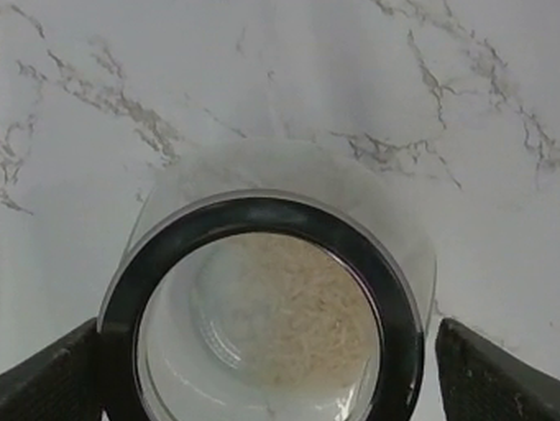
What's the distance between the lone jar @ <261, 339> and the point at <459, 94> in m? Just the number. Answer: 0.114
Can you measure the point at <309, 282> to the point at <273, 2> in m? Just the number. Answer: 0.103
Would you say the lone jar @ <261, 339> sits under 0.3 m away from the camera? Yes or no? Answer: yes
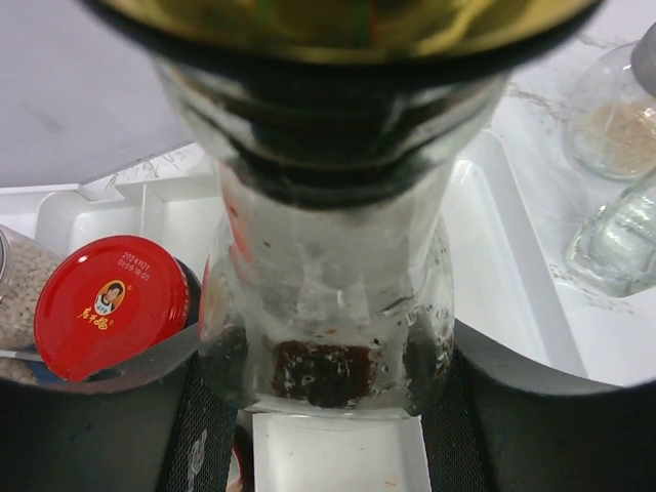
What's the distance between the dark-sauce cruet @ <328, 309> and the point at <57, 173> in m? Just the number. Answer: 0.379
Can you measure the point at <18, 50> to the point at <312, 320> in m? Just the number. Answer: 0.306
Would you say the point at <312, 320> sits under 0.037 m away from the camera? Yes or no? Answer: no
